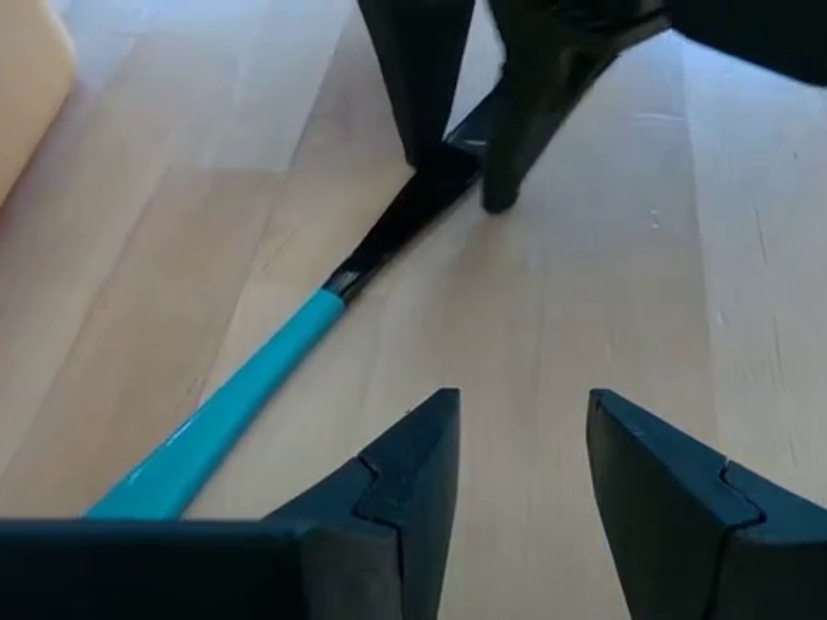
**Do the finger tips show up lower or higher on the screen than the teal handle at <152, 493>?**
higher

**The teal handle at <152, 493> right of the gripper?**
no

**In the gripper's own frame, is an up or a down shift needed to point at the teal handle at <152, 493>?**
down

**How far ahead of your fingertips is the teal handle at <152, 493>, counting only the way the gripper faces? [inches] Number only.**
0.8

